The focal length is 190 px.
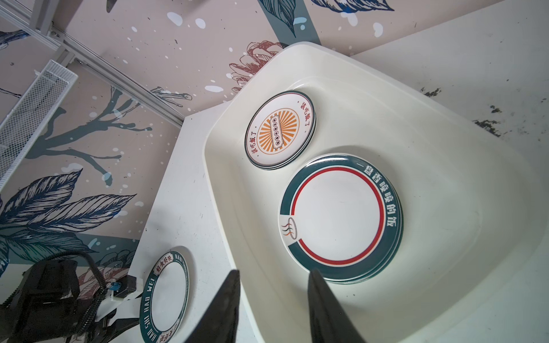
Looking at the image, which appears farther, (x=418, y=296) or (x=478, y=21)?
(x=478, y=21)

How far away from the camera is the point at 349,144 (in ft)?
1.153

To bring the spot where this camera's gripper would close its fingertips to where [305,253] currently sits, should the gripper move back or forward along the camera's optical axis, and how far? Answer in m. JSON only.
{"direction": "forward", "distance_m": 0.211}

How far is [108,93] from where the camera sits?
0.639 m

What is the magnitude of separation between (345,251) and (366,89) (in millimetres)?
238

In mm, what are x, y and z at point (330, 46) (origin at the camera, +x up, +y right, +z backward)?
(261, 129, -440)

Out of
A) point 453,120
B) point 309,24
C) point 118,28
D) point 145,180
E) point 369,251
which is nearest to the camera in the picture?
point 453,120

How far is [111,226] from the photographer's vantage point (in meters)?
0.628

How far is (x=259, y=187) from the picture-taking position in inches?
16.95

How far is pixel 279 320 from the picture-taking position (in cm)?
26.1

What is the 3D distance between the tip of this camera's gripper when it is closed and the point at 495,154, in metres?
0.230

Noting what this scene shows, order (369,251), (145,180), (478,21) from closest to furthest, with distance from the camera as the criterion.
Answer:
(369,251) < (478,21) < (145,180)

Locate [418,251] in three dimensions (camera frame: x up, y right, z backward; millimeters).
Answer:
(-99, 185, -246)

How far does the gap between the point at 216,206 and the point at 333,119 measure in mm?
276

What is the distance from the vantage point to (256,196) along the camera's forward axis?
425 mm

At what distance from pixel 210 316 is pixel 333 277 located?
247 mm

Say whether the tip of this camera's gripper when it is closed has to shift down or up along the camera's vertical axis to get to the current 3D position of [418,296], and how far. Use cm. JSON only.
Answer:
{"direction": "down", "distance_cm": 8.7}

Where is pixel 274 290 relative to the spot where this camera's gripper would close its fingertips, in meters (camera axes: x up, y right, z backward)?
(-0.127, 0.002, -0.205)

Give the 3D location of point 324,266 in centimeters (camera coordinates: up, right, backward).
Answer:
(-13.5, 7.4, -28.4)

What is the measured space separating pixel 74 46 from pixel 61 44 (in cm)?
2.7

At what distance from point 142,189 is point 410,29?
88.1 cm

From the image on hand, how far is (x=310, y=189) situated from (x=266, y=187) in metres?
0.110

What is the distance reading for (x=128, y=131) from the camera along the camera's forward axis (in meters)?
0.682

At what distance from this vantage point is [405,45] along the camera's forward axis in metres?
0.365

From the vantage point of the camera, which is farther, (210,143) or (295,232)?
(210,143)

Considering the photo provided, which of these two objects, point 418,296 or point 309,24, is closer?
point 418,296

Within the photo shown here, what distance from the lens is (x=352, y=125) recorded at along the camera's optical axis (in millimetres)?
360
